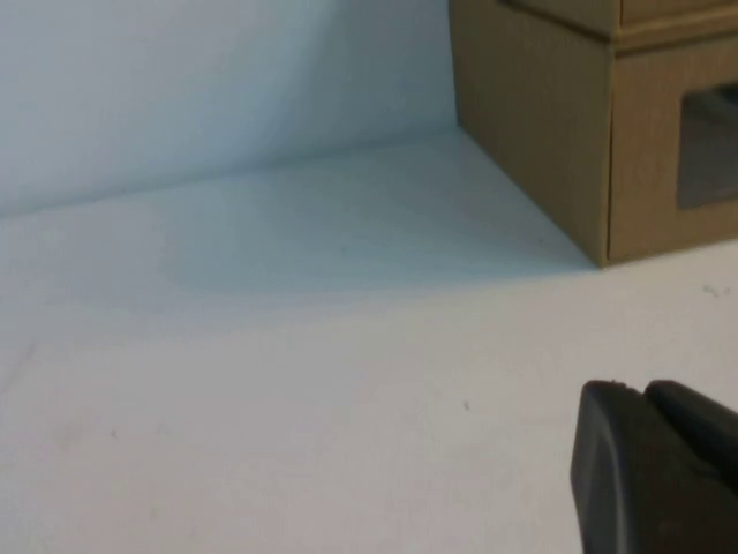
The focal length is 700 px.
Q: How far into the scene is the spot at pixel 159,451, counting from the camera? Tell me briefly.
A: Estimated at 0.353 meters.
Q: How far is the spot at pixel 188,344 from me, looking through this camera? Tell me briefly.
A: Close to 0.431 meters.
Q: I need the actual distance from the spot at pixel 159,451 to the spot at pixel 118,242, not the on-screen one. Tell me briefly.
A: About 0.263 meters.
